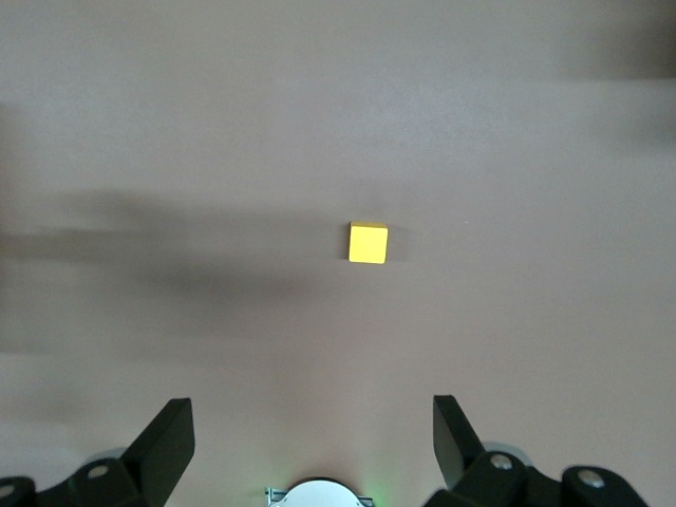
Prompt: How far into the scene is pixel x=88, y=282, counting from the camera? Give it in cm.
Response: 63

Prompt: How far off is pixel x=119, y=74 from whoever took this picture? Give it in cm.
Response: 55

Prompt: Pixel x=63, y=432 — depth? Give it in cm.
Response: 70

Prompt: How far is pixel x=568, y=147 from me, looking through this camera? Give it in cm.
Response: 56

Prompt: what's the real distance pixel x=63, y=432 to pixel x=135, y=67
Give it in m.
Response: 0.61

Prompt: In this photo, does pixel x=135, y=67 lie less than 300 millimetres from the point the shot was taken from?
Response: Nope

